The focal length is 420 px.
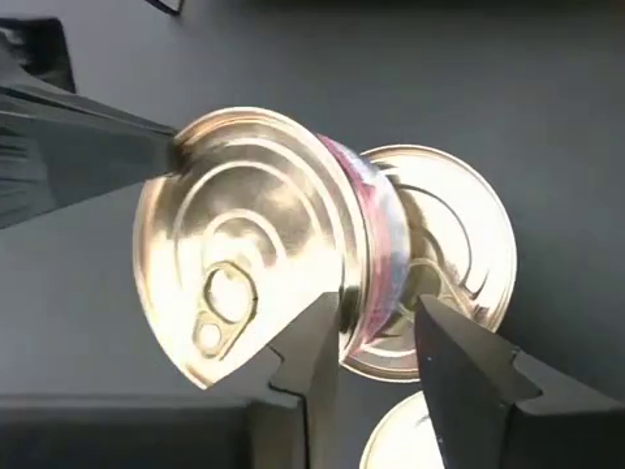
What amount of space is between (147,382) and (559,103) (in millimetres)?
274

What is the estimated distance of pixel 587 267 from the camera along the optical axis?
0.509ft

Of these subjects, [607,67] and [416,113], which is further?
[416,113]

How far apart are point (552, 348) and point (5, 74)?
0.698 ft

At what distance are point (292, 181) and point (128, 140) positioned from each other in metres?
0.053

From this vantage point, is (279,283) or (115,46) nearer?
(279,283)

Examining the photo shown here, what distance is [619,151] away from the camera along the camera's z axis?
0.505 feet

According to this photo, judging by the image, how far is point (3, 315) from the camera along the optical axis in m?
0.371

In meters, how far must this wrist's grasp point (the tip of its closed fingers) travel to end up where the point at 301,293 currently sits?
0.023

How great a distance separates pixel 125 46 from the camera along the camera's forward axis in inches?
12.88

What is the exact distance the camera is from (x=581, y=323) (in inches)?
6.08

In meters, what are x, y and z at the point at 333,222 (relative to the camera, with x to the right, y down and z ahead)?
(0.006, -0.003, 0.110)

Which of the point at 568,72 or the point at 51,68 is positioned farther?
the point at 51,68

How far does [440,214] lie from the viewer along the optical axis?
5.39 inches

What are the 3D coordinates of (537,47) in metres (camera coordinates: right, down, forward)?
(0.096, -0.080, 0.174)

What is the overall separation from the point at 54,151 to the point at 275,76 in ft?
0.484

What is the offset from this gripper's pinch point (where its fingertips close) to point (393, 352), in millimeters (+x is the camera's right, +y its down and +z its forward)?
(9, 21, 32)

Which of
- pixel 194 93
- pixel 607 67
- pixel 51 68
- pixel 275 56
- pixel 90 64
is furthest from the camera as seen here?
pixel 90 64

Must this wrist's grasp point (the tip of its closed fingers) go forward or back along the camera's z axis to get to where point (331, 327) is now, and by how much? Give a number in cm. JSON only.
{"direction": "back", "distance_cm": 2.6}

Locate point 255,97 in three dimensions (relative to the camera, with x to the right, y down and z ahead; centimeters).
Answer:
(-3.3, -8.1, 25.3)

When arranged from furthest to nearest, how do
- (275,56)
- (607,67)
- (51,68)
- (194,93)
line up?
(194,93), (275,56), (51,68), (607,67)

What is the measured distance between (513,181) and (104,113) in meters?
0.155

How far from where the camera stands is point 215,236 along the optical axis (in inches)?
5.35

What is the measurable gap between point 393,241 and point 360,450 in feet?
0.400

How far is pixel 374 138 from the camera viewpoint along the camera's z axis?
0.209m

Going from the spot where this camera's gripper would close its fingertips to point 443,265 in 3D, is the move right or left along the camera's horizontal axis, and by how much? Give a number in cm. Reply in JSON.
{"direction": "right", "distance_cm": 2.5}

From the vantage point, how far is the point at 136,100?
313 millimetres
